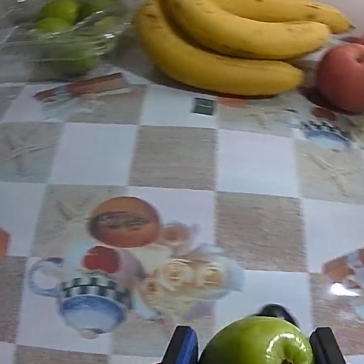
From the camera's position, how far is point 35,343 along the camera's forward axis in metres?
0.21

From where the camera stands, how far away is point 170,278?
0.23 metres

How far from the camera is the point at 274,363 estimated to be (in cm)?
8.5

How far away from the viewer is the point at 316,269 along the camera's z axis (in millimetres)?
239

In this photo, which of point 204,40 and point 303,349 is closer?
point 303,349

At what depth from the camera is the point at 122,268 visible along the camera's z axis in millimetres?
237

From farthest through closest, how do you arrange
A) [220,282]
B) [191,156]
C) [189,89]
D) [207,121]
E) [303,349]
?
1. [189,89]
2. [207,121]
3. [191,156]
4. [220,282]
5. [303,349]

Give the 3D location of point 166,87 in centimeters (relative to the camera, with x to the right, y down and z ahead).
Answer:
(-1.7, -9.1, 34.1)

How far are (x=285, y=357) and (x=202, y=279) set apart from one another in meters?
0.15

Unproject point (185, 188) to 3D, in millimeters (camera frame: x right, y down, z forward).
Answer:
(3, 5, 273)

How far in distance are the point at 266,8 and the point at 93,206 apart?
9.83 inches

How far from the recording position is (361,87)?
0.999ft

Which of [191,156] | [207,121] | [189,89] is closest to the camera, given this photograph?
[191,156]

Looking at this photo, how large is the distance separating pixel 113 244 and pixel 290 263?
12.6 cm

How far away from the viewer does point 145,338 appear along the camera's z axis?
21.1 centimetres

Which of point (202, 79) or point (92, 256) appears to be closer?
point (92, 256)

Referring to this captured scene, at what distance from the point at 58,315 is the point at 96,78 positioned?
0.756 ft

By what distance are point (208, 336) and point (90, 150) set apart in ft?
0.57

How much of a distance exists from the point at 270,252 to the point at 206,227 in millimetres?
49

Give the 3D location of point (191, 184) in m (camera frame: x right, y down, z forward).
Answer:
(0.007, 0.002, 0.276)

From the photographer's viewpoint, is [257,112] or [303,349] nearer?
[303,349]

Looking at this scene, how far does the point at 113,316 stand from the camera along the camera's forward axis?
21.8cm

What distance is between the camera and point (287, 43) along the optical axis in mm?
305
